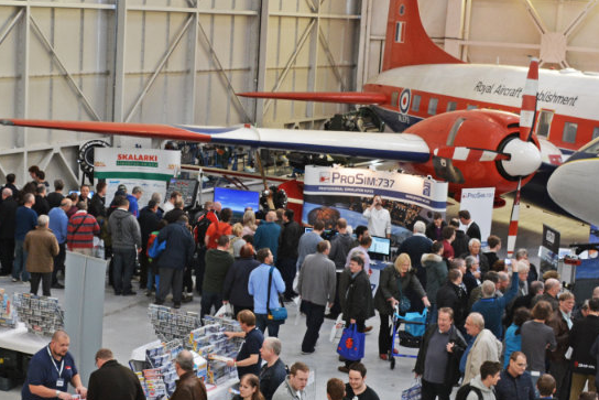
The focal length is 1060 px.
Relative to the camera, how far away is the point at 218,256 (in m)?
14.2

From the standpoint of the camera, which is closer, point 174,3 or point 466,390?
point 466,390

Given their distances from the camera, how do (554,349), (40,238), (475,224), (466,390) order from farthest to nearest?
(475,224)
(40,238)
(554,349)
(466,390)

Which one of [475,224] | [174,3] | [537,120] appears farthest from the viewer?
[174,3]

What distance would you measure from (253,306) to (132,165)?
22.6 feet

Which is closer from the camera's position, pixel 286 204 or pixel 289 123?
pixel 286 204

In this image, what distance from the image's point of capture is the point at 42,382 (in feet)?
29.7

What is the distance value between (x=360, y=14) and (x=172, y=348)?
24.7m

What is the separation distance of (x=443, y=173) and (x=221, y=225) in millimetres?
7047

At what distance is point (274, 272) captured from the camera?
517 inches

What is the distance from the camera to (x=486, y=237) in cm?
1866

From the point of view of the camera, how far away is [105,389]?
8.52 metres

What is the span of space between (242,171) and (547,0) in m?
11.9

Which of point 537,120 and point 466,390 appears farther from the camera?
point 537,120

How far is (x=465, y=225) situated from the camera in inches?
679

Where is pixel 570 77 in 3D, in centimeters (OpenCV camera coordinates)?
(548, -248, 2220)

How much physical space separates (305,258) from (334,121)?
17.3 metres

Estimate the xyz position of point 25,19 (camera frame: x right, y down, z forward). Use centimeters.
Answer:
(-558, -369, 2128)

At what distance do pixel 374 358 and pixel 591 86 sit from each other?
9568mm

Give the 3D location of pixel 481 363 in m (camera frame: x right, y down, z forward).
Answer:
(1.72, 1.55, 10.22)

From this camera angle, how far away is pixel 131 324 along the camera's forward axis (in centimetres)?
1485

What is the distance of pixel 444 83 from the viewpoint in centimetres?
2657

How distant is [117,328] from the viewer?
47.9ft
